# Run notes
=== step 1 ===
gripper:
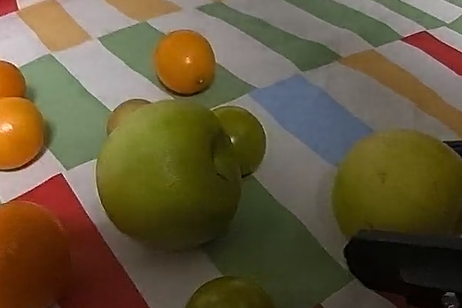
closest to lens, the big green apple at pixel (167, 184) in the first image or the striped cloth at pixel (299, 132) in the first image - the big green apple
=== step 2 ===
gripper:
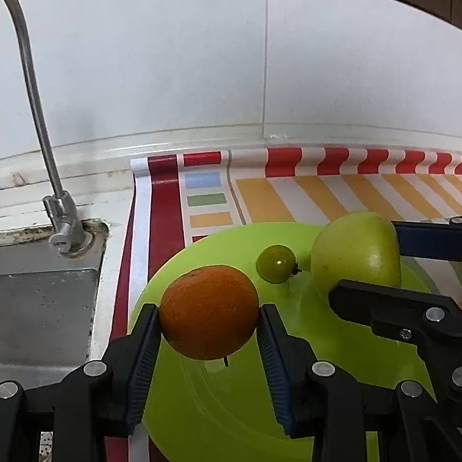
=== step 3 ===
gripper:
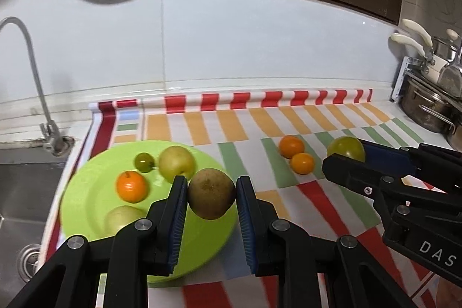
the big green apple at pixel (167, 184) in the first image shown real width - 4.6 centimetres
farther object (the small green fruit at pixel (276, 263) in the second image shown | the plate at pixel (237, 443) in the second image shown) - the small green fruit
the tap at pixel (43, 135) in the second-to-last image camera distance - 22.0 centimetres
